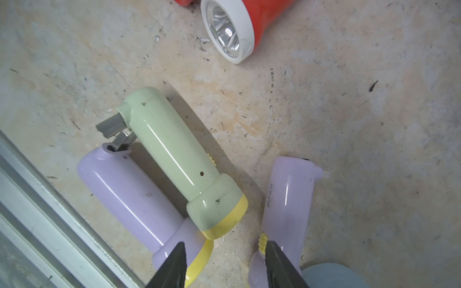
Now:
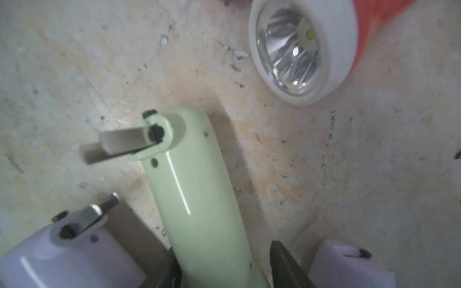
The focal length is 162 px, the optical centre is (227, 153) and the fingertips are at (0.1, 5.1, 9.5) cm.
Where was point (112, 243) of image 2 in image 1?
[135, 163]
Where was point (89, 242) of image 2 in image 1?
[123, 157]
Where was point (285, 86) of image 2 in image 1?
[228, 51]
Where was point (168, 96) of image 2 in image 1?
[163, 72]
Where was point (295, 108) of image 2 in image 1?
[244, 69]
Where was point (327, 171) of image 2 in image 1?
[275, 110]
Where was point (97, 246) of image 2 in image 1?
[127, 162]
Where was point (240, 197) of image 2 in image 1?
[216, 134]
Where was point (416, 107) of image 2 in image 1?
[332, 58]
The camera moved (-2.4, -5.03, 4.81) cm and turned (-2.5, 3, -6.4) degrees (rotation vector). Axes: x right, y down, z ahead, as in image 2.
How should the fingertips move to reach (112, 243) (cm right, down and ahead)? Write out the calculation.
In image 1: (135, 163)
Lens distortion: small
Corrected for the turn = (135, 163) rotated by (2.5, -3, 6.4) degrees = (123, 145)
Disparity in y = 145 − 243 = -98 px
Pixels from centre = 145 − 153 = -8 px
Depth = (focal length × move down − pixels from centre × move ahead) ÷ disparity = (162 × (-5.03) − (-8) × 4.81) ÷ (-98) = (-814.86 − (-38.48)) ÷ (-98) = -776.38 ÷ (-98) = 7.9 cm
Right of the camera ≈ -5.7 cm
Down from the camera ≈ 4.1 cm
Offset = (right, down, depth) − fingertips = (-5.7, 4.1, 7.9) − (0.1, 5.1, 9.5) = (-5.8, -1.0, -1.6) cm
If I closed now, would that point be between the fingertips? no
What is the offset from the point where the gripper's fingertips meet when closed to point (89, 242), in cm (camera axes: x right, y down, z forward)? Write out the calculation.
In image 1: (123, 157)
Lens distortion: small
Corrected for the turn = (123, 157) rotated by (2.5, -3, 6.4) degrees = (111, 137)
Disparity in y = 137 − 242 = -105 px
Pixels from centre = 137 − 153 = -16 px
Depth = (focal length × move down − pixels from centre × move ahead) ÷ disparity = (162 × (-5.03) − (-16) × 4.81) ÷ (-105) = (-814.86 − (-76.96)) ÷ (-105) = -737.9 ÷ (-105) = 7.0 cm
Right of the camera ≈ -6.0 cm
Down from the camera ≈ 3.6 cm
Offset = (right, down, depth) − fingertips = (-6.0, 3.6, 7.0) − (0.1, 5.1, 9.5) = (-6.1, -1.5, -2.5) cm
If I closed now, would that point be between the fingertips? no
